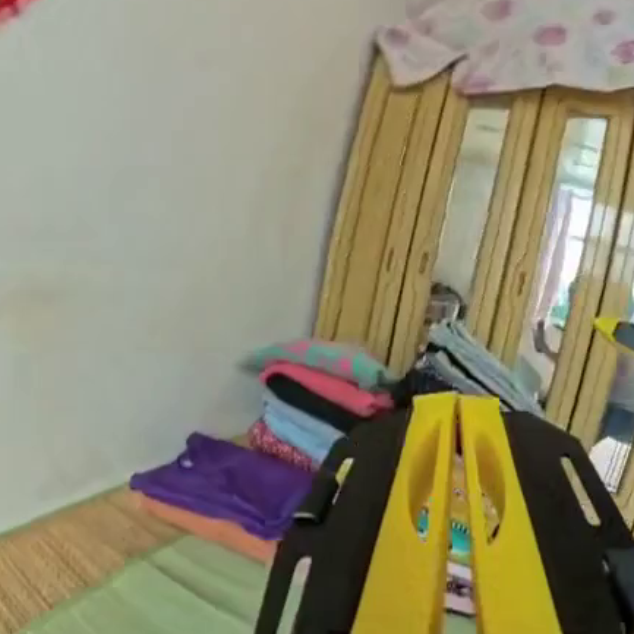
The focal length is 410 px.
**Question:** how far away is the spot at pixel (265,261) from the camera in this shot
**Answer:** approximately 1.48 m

**Question:** Is the spot at pixel (325,174) more distant from the camera than 0.7 m? Return a boolean.
**Answer:** true

**Question:** Report the depth value at the spot at pixel (254,576).
**Answer:** approximately 0.75 m

**Question:** For the spot at pixel (346,403) and the spot at pixel (305,142), which is farther from the camera?
**Answer:** the spot at pixel (305,142)

**Question:** dist the spot at pixel (254,576) to the spot at pixel (305,142)?
**Answer:** approximately 1.38 m

